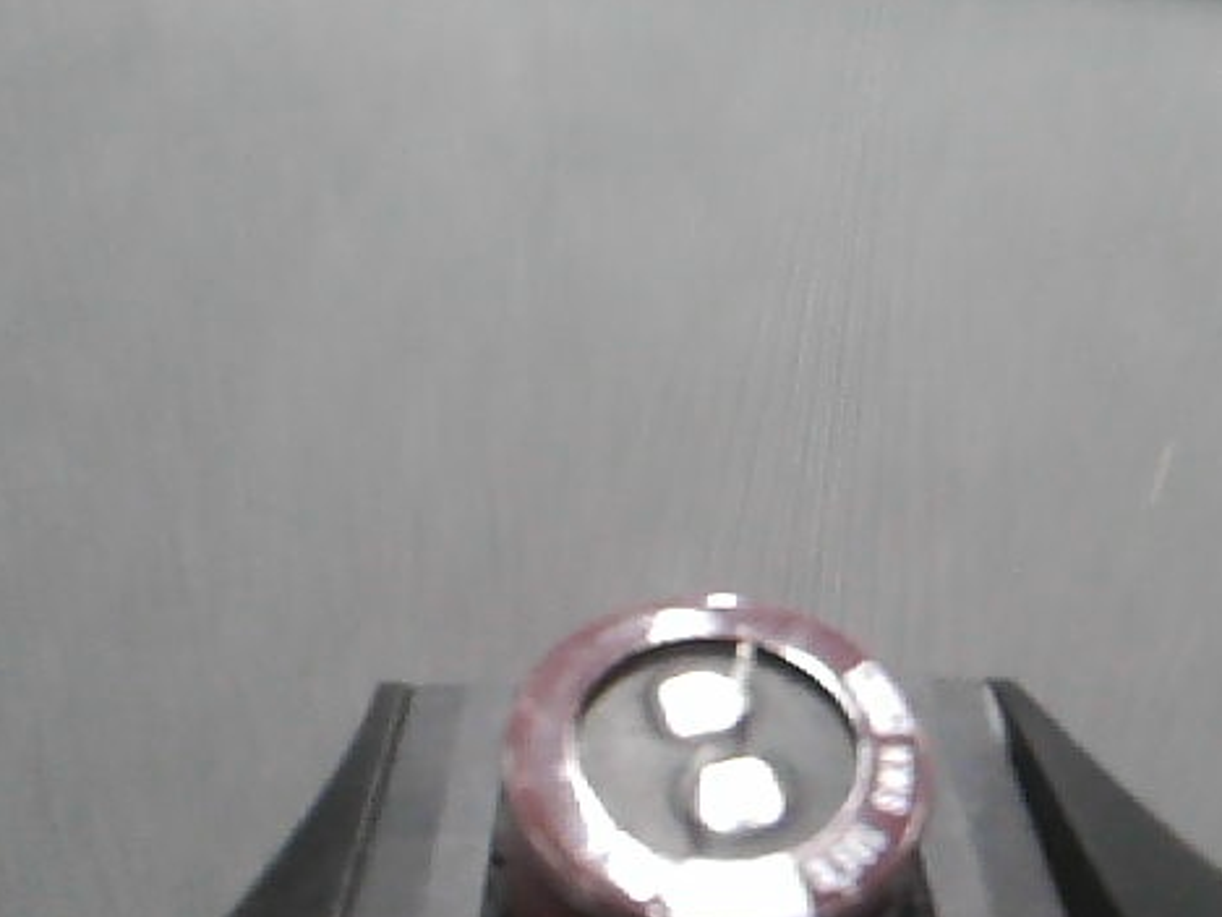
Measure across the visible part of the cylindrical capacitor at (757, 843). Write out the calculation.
Real span ≈ 2.8 cm
Endpoints: (502, 843), (915, 843)
Apparent span = 915 - 502 = 413 px
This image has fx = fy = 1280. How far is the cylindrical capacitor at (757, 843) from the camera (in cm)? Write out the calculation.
Distance from the camera = focal length · real span / apparent span = 1280 · 2.8 / 413 = 8.7 cm
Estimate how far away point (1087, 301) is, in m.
0.303
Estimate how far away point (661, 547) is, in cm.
21.2
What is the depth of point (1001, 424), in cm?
25.5
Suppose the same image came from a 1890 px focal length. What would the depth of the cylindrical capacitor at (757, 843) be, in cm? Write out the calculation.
Distance from the camera = focal length · real span / apparent span = 1890 · 2.8 / 413 = 12.8 cm
